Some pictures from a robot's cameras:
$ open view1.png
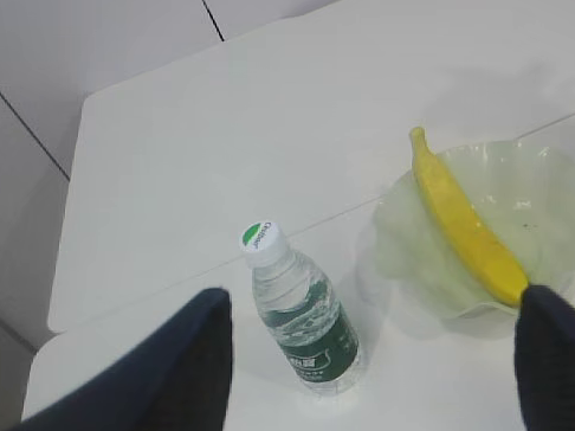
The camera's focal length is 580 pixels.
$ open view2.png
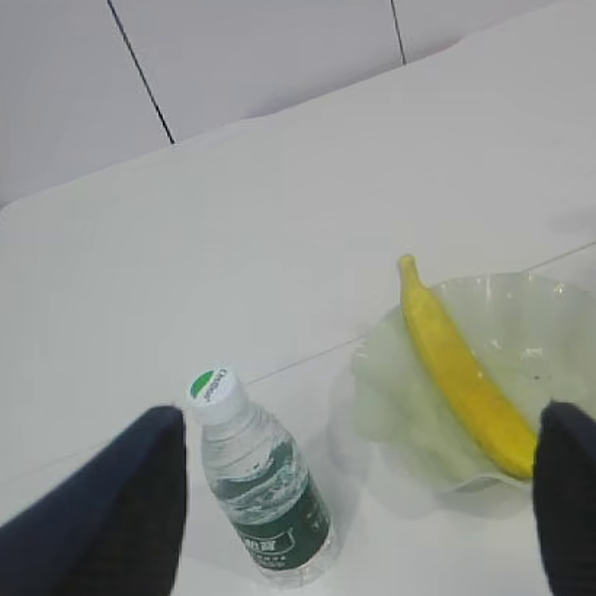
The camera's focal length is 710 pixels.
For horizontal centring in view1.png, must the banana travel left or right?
left
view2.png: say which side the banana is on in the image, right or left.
right
